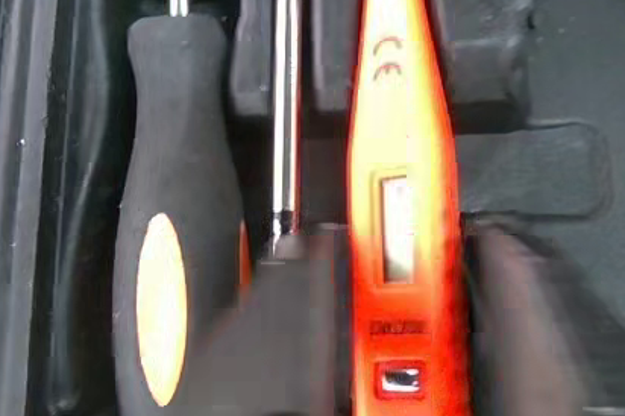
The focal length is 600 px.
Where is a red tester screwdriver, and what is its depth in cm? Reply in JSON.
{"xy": [402, 228], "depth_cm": 9.2}
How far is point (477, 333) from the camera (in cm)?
9.2
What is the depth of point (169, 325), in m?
0.10
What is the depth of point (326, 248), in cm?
9.0
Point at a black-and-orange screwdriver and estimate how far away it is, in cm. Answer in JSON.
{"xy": [167, 228], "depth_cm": 9.8}
